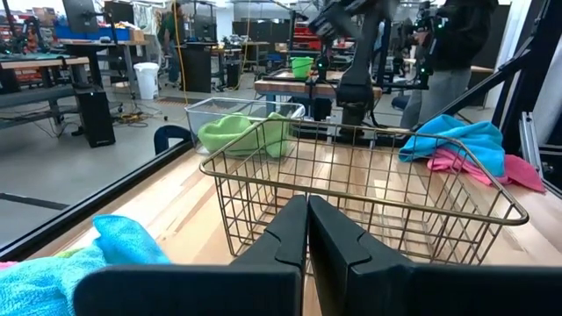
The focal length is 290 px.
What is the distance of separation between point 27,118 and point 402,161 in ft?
12.01

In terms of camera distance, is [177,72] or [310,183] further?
[177,72]

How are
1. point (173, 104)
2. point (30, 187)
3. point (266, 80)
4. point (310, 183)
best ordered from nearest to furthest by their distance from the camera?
point (310, 183), point (266, 80), point (30, 187), point (173, 104)

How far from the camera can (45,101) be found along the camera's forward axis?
9.742 ft

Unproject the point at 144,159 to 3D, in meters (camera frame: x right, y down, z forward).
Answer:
(-1.338, -0.012, 2.739)

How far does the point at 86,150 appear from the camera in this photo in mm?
2864

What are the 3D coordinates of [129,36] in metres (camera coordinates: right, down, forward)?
(-2.636, -2.135, 4.845)

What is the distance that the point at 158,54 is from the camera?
5.43 meters

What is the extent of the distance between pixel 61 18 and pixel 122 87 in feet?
5.40

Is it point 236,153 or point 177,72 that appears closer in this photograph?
point 236,153

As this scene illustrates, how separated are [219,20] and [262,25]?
82.6 cm

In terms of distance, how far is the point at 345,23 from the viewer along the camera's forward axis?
17.66 inches

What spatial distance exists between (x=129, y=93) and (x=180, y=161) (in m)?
5.23

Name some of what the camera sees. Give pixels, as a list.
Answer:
- wire basket (369, 188)
- green towel (230, 132)

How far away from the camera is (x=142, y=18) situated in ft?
16.85

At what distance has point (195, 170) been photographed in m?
0.56

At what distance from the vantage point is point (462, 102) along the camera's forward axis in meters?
0.65

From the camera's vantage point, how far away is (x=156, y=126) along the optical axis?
144.59 inches
